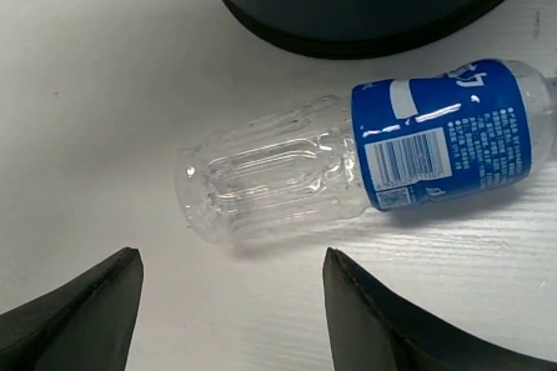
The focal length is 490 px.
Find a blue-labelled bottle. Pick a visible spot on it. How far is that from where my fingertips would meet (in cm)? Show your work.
Where the fingertips would meet: at (231, 260), depth ≈ 14.9 cm
Blue-labelled bottle: at (404, 143), depth ≈ 21.0 cm
Forward = object depth - fingertip depth = 21.0 - 14.9 = 6.1 cm
Right of the fingertips ≈ 7.1 cm
Down from the fingertips ≈ -4.4 cm
Distance = sqrt(forward^2 + right^2 + down^2) = sqrt(6.1^2 + 7.1^2 + (-4.4)^2) = 10.3 cm
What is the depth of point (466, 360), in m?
0.07
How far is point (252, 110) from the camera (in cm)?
31.1
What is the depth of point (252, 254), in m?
0.29
